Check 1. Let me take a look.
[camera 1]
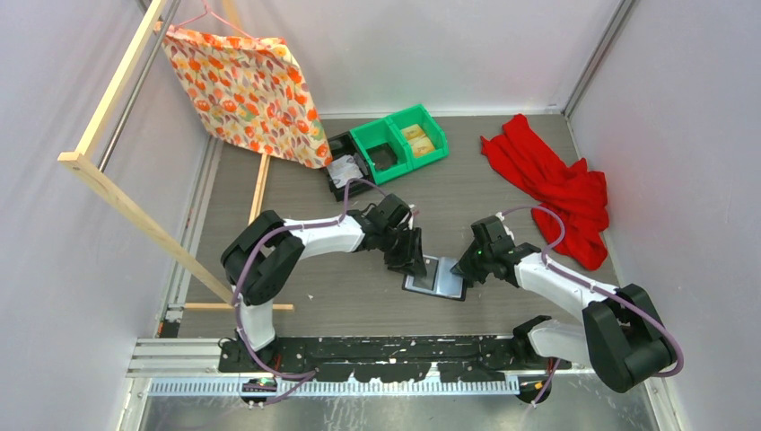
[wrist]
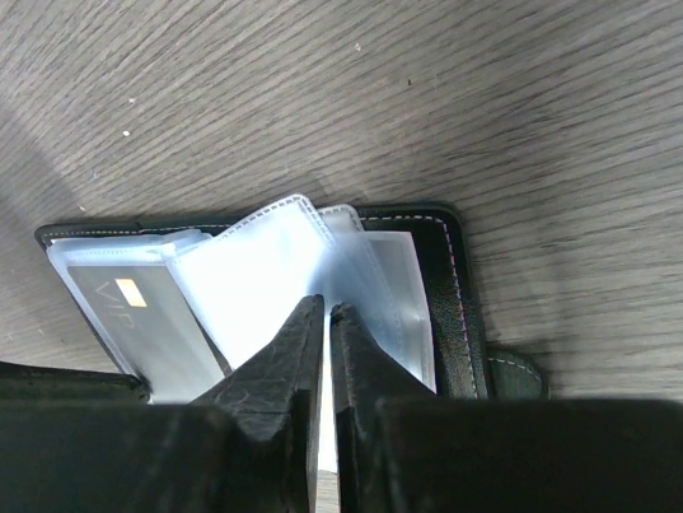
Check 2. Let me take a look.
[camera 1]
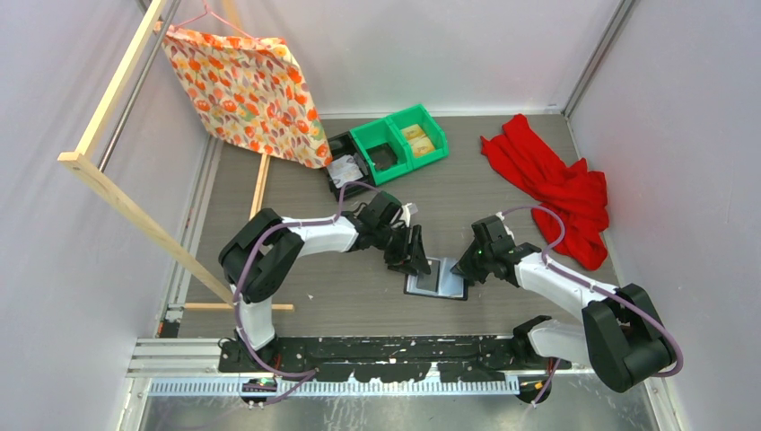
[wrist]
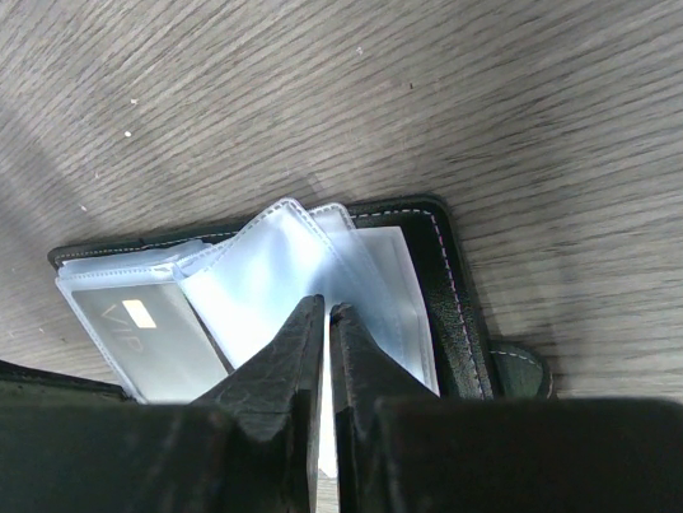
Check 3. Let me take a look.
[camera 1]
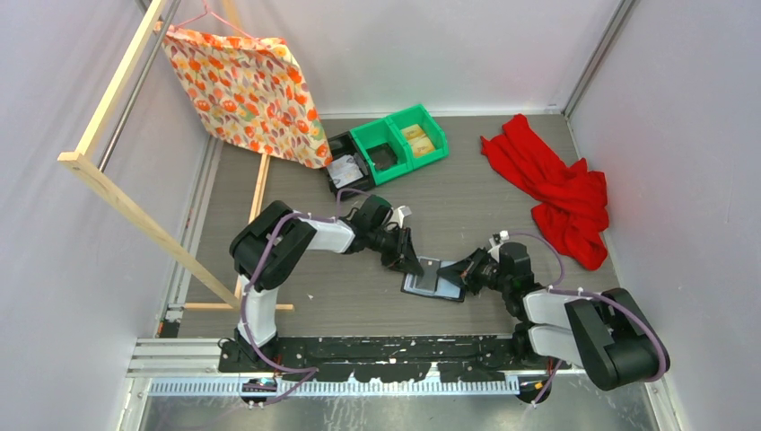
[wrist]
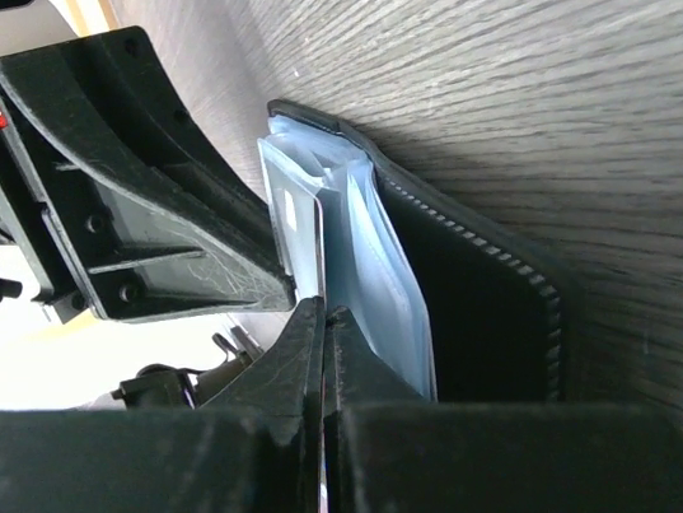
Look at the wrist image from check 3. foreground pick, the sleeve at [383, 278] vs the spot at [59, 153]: the sleeve at [383, 278]
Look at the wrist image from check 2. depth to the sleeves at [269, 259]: 15 centimeters
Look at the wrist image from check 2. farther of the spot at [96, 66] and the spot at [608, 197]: the spot at [96, 66]
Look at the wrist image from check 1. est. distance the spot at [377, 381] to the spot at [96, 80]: 11 centimeters
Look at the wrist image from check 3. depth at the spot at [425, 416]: 3 centimeters
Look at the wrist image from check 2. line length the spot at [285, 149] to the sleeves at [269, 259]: 3 centimeters
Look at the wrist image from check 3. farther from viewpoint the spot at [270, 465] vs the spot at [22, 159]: the spot at [22, 159]
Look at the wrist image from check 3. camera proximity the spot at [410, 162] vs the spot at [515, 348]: the spot at [515, 348]
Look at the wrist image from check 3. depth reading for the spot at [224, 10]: 23 centimeters
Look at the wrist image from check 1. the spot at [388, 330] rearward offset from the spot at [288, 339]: 3 centimeters
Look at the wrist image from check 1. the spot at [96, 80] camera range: 15 centimeters
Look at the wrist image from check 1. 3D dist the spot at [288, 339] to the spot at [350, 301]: 3 centimeters
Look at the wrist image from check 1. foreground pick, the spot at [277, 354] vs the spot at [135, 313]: the spot at [277, 354]
